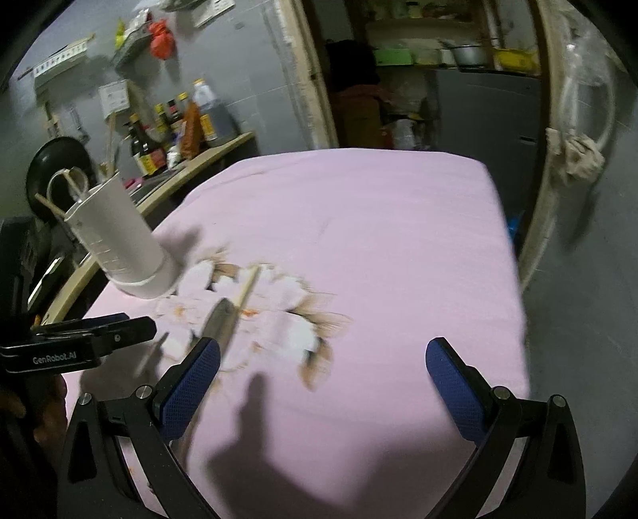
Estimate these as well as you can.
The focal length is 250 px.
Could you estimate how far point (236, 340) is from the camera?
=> 15.6 centimeters.
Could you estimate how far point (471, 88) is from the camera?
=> 57.8 centimeters.
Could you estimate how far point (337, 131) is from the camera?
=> 70.7 centimeters.
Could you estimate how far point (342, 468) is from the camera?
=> 8.9 centimeters.
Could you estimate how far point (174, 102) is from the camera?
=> 64.0 centimeters.
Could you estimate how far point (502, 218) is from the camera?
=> 18.9 centimeters.
